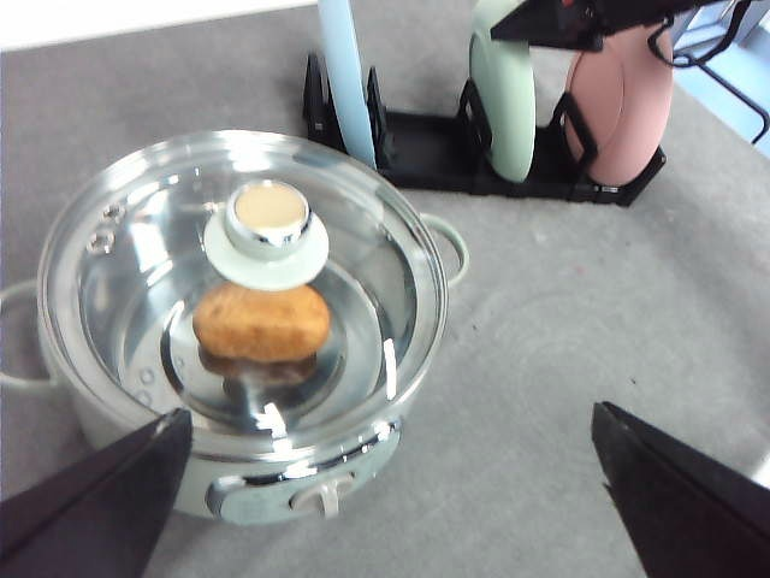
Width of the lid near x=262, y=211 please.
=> The lid near x=262, y=211: about 24 centimetres.
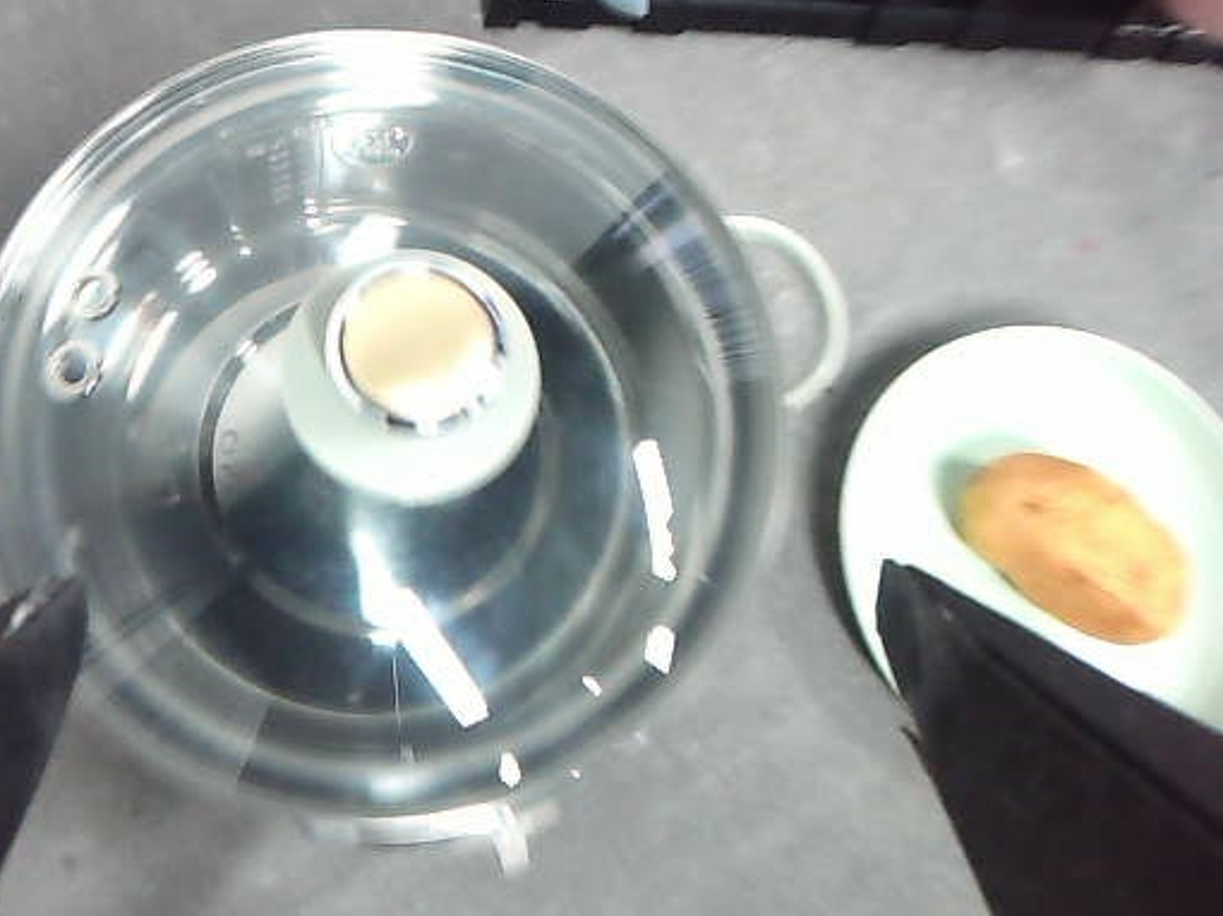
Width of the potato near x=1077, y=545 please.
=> The potato near x=1077, y=545: about 6 centimetres.
